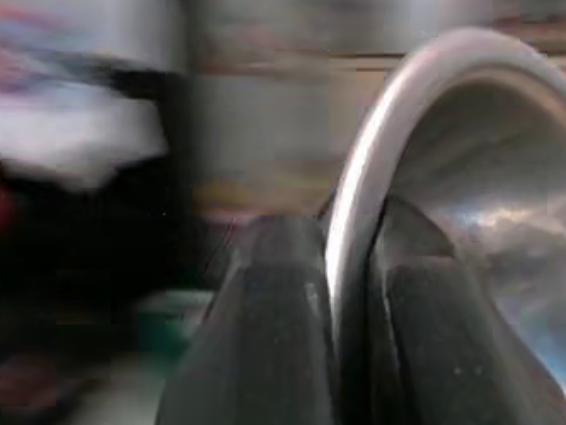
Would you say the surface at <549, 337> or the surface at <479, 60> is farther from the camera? The surface at <549, 337>.
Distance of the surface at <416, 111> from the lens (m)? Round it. 0.10 m.
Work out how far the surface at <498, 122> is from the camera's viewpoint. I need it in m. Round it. 0.14 m.
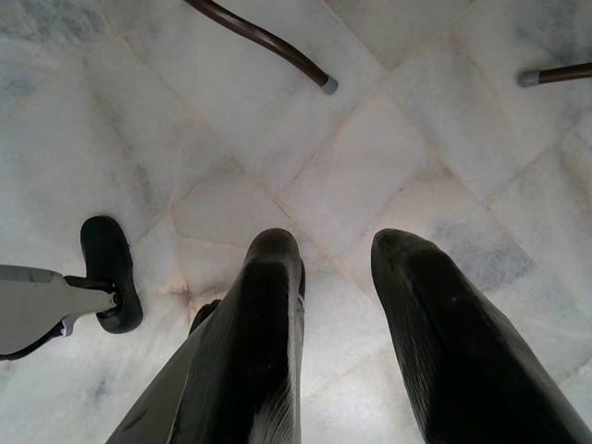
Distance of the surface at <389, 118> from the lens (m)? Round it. 0.65 m.
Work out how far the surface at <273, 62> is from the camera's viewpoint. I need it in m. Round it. 0.64 m.
